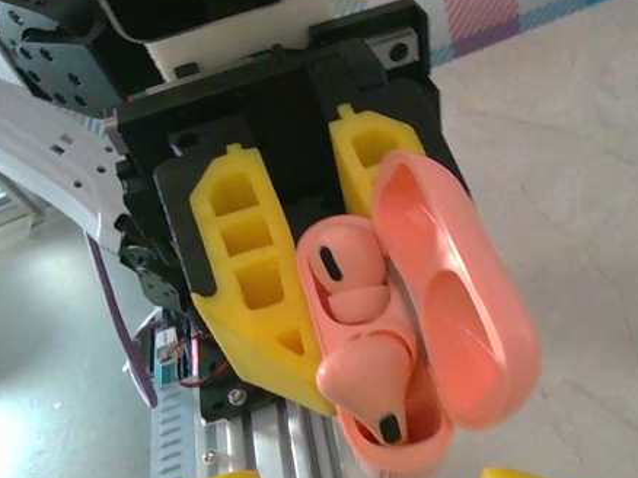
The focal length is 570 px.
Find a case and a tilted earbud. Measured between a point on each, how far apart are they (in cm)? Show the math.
Case: at (475, 298), depth ≈ 9.8 cm
Tilted earbud: at (367, 370), depth ≈ 10.7 cm
Gap across the image ≈ 2.3 cm
Depth gap = 10.7 − 9.8 = 0.9 cm
Total distance = √(gap across the image² + depth gap²) = √(2.3² + 0.9²) = 2.5 cm
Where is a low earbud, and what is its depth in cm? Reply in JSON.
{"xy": [341, 265], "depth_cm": 11.8}
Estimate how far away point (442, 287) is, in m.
0.107
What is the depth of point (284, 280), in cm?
12.7
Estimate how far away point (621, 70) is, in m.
0.566
